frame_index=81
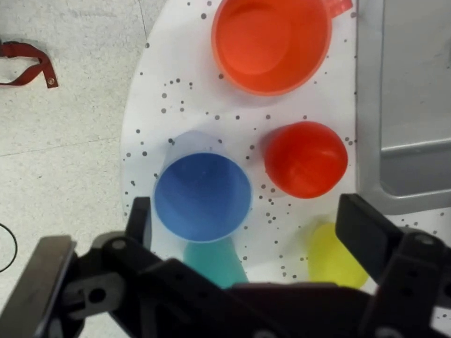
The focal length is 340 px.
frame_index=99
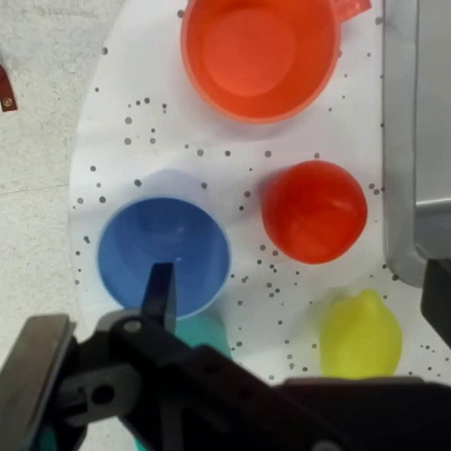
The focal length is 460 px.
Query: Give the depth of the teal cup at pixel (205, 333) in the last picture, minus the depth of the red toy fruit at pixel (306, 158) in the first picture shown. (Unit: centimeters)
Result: 3.0
